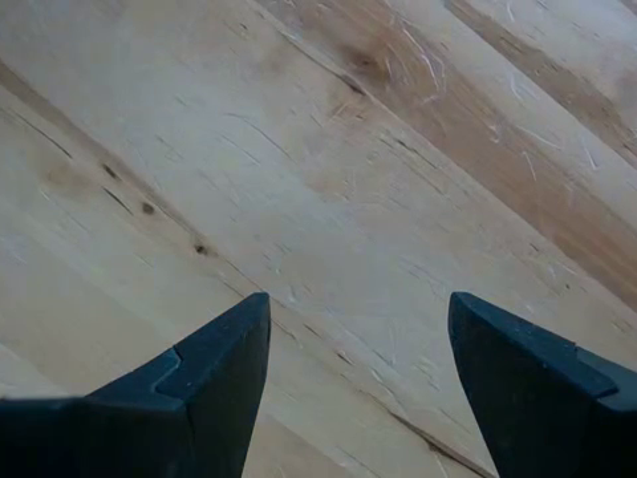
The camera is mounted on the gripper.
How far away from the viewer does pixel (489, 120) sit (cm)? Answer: I'd say 17.0 cm.
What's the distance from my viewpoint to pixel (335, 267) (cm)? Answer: Roughly 17.8 cm from the viewpoint.
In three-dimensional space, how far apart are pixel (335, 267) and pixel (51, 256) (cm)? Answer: approx 11.8 cm
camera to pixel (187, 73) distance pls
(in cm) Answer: Roughly 17.0 cm from the viewpoint.
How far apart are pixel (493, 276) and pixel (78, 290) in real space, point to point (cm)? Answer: It's about 17.3 cm.
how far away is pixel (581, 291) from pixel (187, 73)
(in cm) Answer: 18.4 cm
